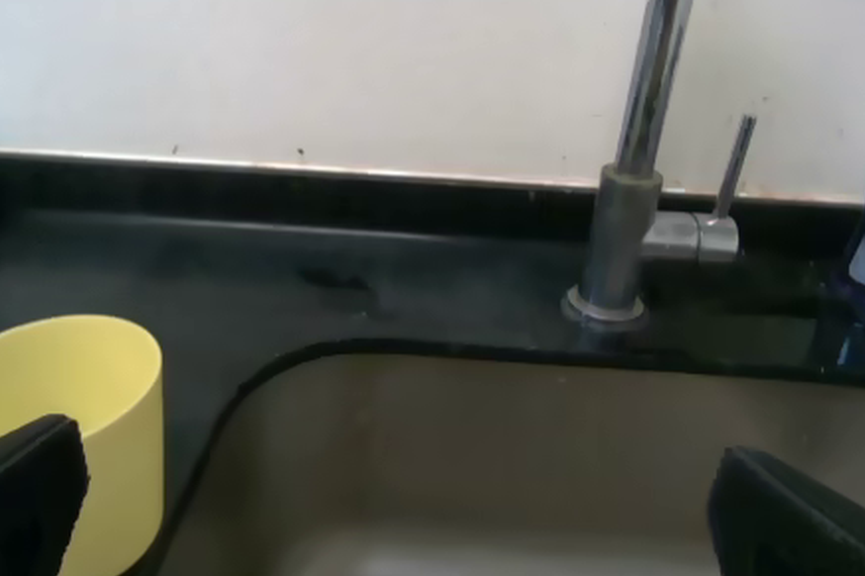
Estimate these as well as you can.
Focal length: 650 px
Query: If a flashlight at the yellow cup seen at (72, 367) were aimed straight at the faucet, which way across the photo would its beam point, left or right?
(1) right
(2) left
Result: 1
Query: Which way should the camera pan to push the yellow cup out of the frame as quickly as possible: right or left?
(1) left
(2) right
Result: 2
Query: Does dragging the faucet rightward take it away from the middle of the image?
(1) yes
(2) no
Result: 1
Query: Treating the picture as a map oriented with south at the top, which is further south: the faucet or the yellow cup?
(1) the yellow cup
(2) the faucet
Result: 2
